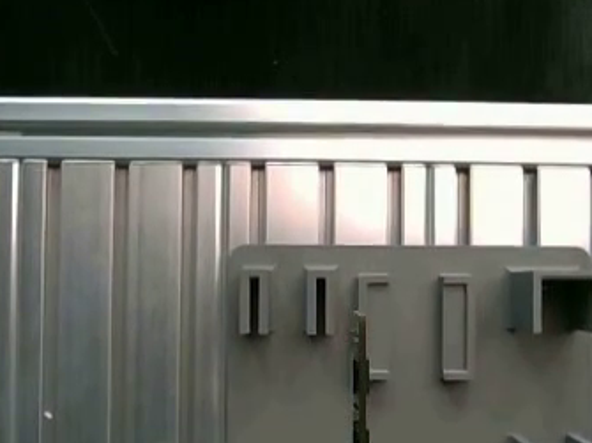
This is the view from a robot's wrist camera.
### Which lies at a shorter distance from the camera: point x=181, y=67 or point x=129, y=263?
Point x=129, y=263.

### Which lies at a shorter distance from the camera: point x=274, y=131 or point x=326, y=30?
Point x=274, y=131.

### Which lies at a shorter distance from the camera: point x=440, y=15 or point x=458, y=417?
Point x=458, y=417.

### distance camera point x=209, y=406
About 40 cm.

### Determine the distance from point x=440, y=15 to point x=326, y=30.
About 21 cm.

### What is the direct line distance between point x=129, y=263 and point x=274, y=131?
About 11 cm.

